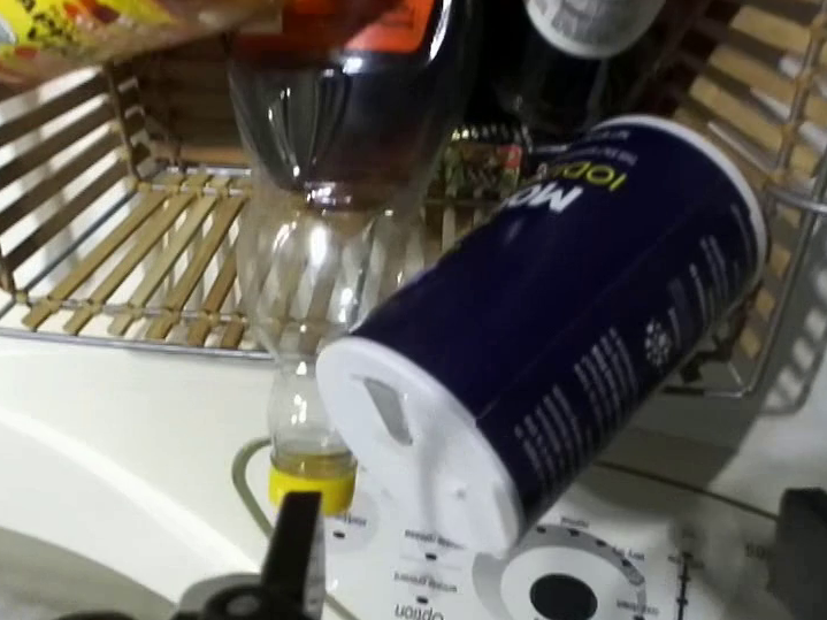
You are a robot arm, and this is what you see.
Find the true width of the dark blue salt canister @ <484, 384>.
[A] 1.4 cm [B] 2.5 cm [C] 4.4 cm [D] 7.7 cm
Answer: [D]
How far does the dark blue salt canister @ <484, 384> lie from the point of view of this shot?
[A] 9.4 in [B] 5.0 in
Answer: [A]
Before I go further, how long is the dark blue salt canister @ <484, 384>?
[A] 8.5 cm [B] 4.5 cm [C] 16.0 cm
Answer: [C]
